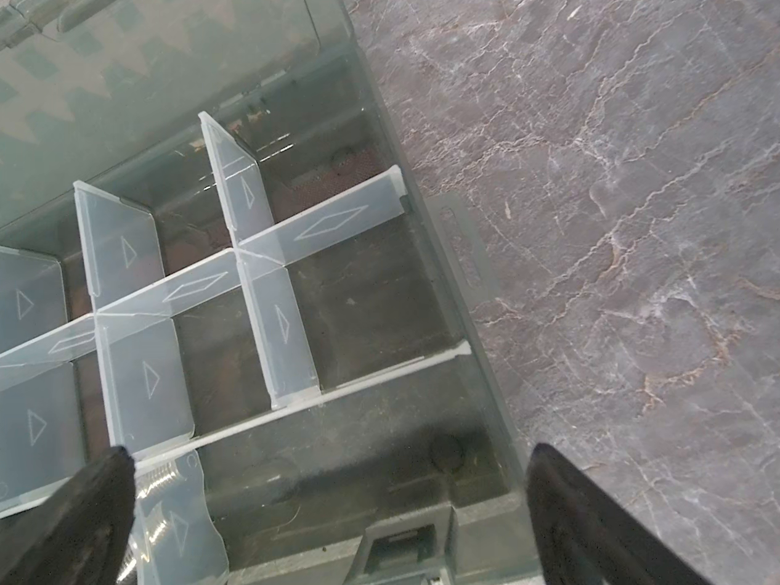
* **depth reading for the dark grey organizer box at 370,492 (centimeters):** 19
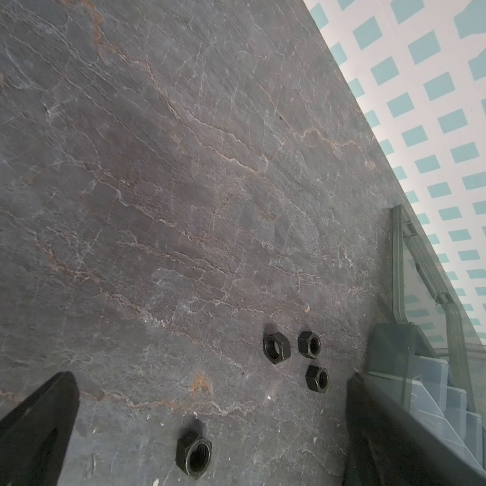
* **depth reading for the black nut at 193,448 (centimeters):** 17
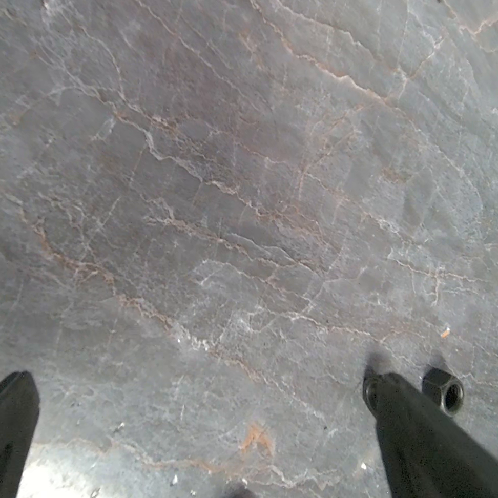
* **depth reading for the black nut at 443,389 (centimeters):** 20
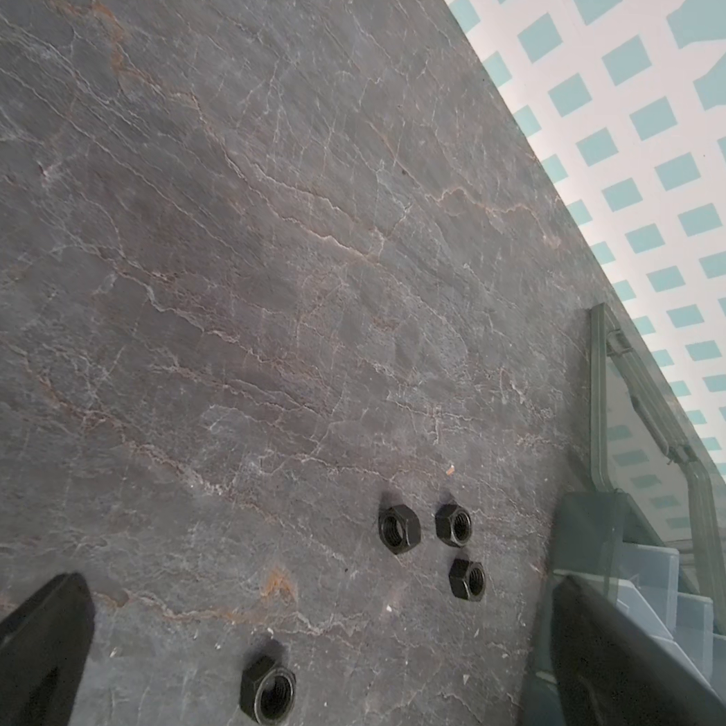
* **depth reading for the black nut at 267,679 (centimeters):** 19
